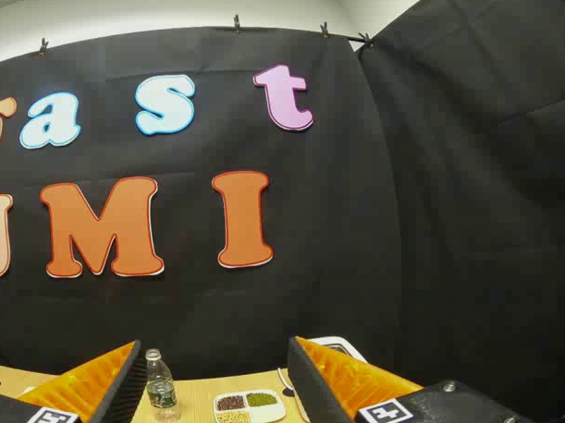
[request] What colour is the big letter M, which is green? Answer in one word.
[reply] Orange
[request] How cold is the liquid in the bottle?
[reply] I can't tell its temperature from the photo.
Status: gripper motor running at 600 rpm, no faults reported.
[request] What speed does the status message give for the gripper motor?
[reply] 600 rpm
[request] From the camera, how far is the bottle near (160,387)? [inches]
[reply] 17.9 inches
[request] What depth does the camera see the snack tray near (249,407) at? [inches]
[reply] 20.2 inches
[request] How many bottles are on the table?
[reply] There is one bottle on the table.
[request] Which one is more distant from the lens: the spot at (411,345) or the spot at (123,299)?
[reply] The spot at (411,345)
